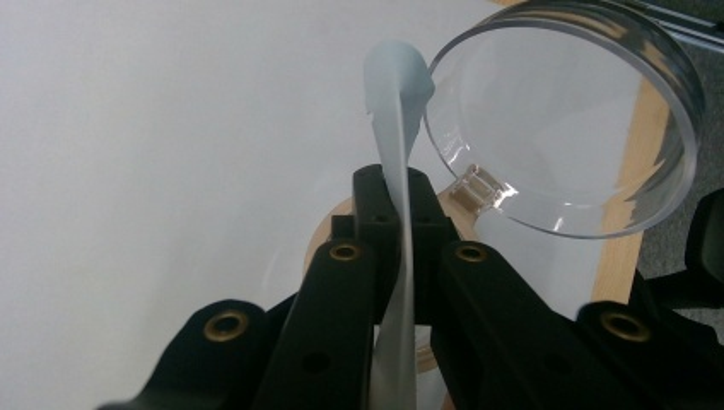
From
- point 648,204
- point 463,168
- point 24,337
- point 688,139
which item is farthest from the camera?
point 24,337

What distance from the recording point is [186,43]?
0.932 ft

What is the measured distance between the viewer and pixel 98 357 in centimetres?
23.6

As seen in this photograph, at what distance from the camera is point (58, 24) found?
0.286m

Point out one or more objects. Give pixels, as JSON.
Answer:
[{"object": "thin pale-blue sheet", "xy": [393, 111]}, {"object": "clear plastic lid", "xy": [566, 111]}]

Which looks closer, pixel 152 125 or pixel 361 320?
pixel 361 320

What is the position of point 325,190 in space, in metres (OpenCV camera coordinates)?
(-0.026, -0.010, 0.262)

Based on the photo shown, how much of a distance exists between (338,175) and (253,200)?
0.205ft

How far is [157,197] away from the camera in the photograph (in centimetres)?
25.9

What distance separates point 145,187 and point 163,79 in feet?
0.275

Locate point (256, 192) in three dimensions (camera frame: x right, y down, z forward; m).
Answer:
(-0.074, -0.009, 0.260)

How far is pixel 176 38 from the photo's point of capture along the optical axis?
285 millimetres

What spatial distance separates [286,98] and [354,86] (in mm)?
52

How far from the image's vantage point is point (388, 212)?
0.094 metres

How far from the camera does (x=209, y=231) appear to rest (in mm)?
254

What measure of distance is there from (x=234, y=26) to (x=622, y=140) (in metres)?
0.296

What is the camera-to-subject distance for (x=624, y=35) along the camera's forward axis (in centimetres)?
8.2

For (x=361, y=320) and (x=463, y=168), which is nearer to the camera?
(x=361, y=320)
